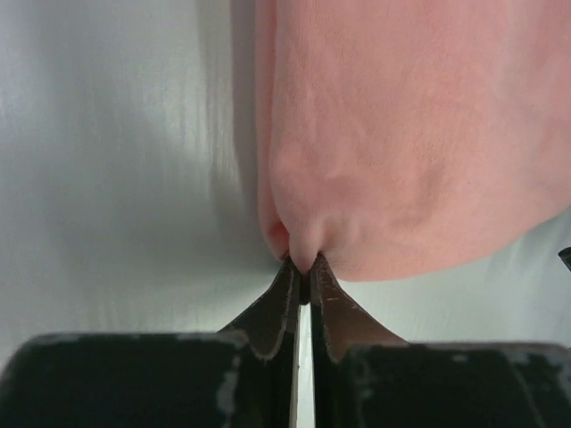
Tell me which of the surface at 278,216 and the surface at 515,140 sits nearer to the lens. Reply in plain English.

The surface at 278,216 is nearer.

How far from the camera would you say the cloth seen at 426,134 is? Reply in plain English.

14.0 cm, roughly.

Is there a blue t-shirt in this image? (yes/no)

no

